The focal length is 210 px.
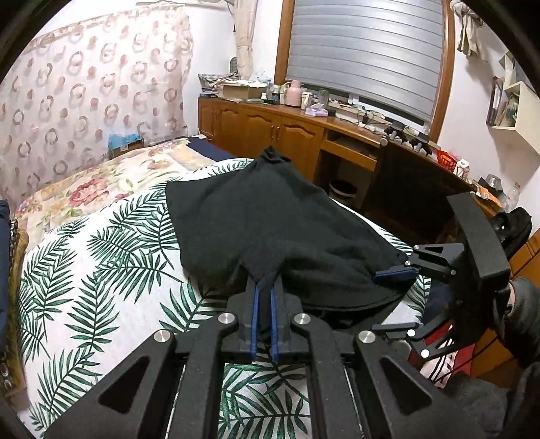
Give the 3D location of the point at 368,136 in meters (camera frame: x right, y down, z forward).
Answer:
(0.659, -0.582, 1.114)

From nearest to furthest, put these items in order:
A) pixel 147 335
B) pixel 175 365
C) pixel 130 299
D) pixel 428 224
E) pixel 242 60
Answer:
pixel 175 365 → pixel 147 335 → pixel 130 299 → pixel 428 224 → pixel 242 60

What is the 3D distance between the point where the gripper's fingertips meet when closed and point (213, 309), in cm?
10.5

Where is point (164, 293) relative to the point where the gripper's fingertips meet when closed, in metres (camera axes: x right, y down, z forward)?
(-0.112, 0.038, 0.080)

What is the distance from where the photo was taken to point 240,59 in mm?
1628

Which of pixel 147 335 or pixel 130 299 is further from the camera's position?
pixel 130 299

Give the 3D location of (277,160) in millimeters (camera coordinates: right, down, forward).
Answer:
(26, -124, 363)

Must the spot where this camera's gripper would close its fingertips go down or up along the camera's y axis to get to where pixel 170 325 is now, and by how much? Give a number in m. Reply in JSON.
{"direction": "down", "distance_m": 0.065}

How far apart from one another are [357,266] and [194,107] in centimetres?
236.4

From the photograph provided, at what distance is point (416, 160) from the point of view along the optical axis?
618mm

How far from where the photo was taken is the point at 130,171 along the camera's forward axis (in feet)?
3.17

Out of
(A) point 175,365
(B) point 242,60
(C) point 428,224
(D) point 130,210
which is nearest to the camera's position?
(A) point 175,365

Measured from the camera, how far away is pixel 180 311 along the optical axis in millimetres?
199

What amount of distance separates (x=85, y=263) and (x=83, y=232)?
0.07 m

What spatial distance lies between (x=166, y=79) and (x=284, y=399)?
2308 mm

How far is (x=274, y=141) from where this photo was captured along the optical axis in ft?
5.00

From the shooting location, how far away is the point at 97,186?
0.83 m

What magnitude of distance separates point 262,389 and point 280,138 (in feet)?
5.13

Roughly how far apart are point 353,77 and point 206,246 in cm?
178.2

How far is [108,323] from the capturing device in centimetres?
16.5

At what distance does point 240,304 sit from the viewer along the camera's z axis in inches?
3.76

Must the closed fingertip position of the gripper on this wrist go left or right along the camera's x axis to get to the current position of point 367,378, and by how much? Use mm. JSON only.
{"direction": "right", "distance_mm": 34}

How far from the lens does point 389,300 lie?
0.669ft

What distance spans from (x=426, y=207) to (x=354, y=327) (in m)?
0.80

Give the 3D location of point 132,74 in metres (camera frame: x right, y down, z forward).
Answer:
(-1.190, -1.409, 1.222)

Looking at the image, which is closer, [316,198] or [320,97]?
[316,198]
